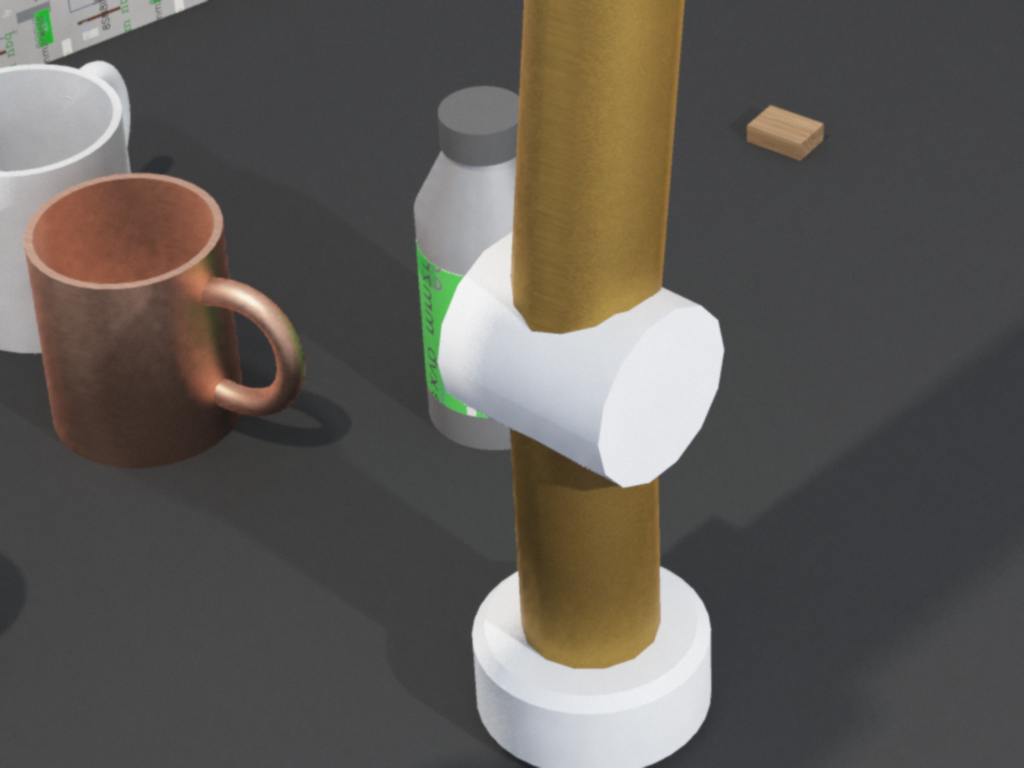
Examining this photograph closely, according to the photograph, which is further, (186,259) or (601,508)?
(186,259)

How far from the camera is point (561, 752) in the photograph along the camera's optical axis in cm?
103.8

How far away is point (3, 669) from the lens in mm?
1099

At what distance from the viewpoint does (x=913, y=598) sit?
1107 millimetres

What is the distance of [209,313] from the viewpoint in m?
1.157

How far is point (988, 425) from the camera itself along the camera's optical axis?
1178 mm

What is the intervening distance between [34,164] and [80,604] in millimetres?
220

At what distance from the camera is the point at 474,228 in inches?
44.20

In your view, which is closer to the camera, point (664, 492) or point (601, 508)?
point (601, 508)

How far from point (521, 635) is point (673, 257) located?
0.259m

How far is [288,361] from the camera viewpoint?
1.146m

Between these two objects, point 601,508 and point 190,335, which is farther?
point 190,335

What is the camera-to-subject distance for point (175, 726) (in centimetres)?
107.4

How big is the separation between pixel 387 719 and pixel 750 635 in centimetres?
12.5

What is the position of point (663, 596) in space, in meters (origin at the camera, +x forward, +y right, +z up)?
(1.061, 0.049, -0.069)

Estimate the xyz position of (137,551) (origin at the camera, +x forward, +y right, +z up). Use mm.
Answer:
(1144, -130, -58)

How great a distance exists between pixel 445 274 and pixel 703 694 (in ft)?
0.596
